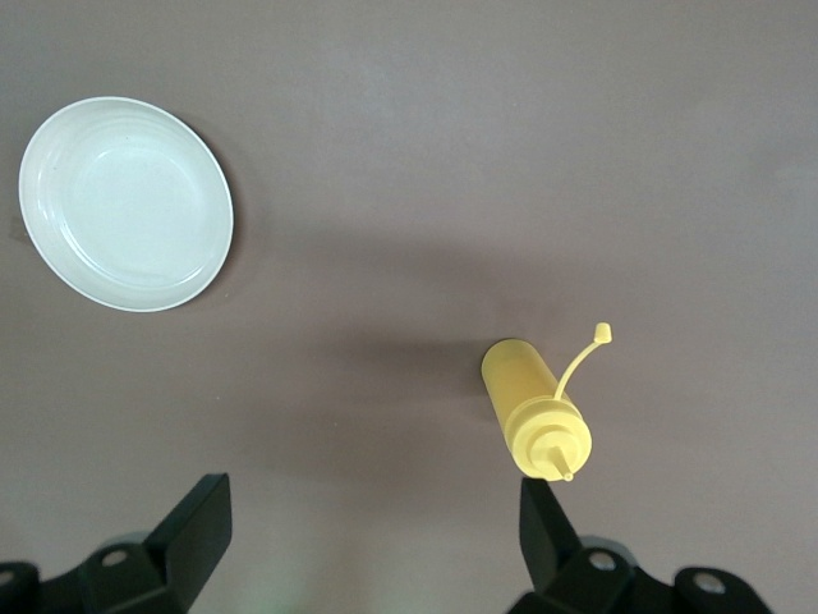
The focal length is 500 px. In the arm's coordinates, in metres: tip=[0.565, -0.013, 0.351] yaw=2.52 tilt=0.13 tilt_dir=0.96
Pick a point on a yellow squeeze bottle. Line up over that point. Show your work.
Yellow squeeze bottle: pixel (543, 427)
Going straight down, the gripper lands at: (397, 282)
Error right in the image ≈ 0.114 m
Error up in the image ≈ -0.085 m
Image right, in the arm's axes = (cos(yaw), sin(yaw)) = (cos(2.52), sin(2.52)) = (-0.813, 0.582)
Image up, in the arm's axes = (-sin(yaw), cos(yaw)) = (-0.582, -0.813)
Move = error right × image right + error up × image up = 0.114 × (-0.813, 0.582) + (-0.085) × (-0.582, -0.813) = (-0.043, 0.135) m
New position = tip + move = (0.565, -0.013) + (-0.043, 0.135) = (0.522, 0.122) m
Distance to move = √((-0.043)² + 0.135²) = 0.142 m
Already lined up (within 0.02 m)? 0.142 ≥ 0.02, so no
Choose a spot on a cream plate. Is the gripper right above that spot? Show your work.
Cream plate: pixel (125, 205)
Going straight down, the gripper lands at: (397, 282)
Error right in the image ≈ -0.264 m
Error up in the image ≈ 0.080 m
Image right, in the arm's axes = (cos(yaw), sin(yaw)) = (cos(2.52), sin(2.52)) = (-0.813, 0.582)
Image up, in the arm's axes = (-sin(yaw), cos(yaw)) = (-0.582, -0.813)
Move = error right × image right + error up × image up = -0.264 × (-0.813, 0.582) + 0.080 × (-0.582, -0.813) = (0.168, -0.219) m
New position = tip + move = (0.565, -0.013) + (0.168, -0.219) = (0.733, -0.232) m
Distance to move = √(0.168² + (-0.219)²) = 0.276 m
Lined up (within 0.02 m)? 0.276 ≥ 0.02, so no
